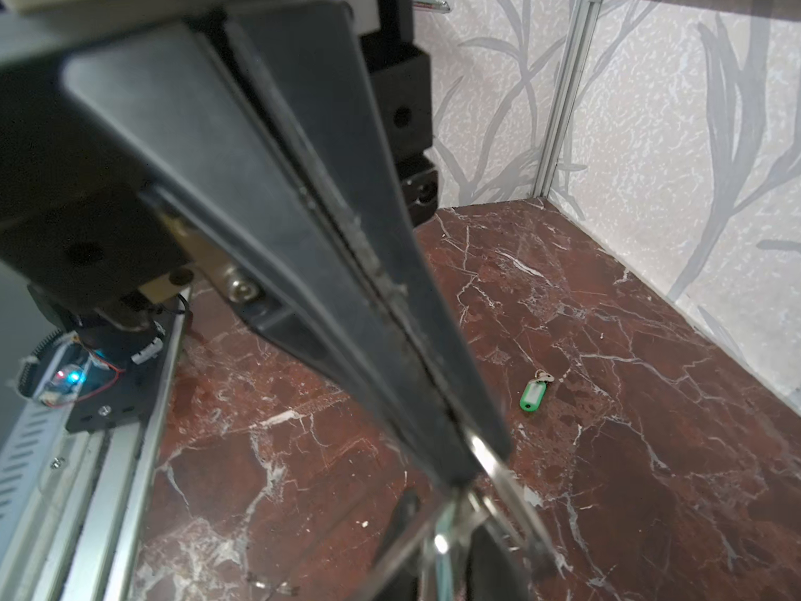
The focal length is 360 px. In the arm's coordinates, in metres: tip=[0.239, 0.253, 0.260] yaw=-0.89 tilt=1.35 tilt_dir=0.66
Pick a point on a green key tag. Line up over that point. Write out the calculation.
Green key tag: pixel (533, 394)
Where the gripper would land: (433, 503)
Offset right in the picture ≈ 0.137 m
Offset up in the picture ≈ 0.220 m
Picture right, in the arm's axes = (cos(yaw), sin(yaw)) = (cos(-0.89), sin(-0.89)) = (0.629, -0.777)
Picture up, in the arm's axes = (-sin(yaw), cos(yaw)) = (0.777, 0.629)
Move = offset right × picture right + offset up × picture up = 0.137 × (0.629, -0.777) + 0.220 × (0.777, 0.629) = (0.257, 0.032) m
New position = tip + move = (0.239, 0.253) + (0.257, 0.032) = (0.496, 0.285) m
Length of the move = √(0.257² + 0.032²) = 0.259 m
Lined up already (within 0.02 m)? 0.259 ≥ 0.02, so no
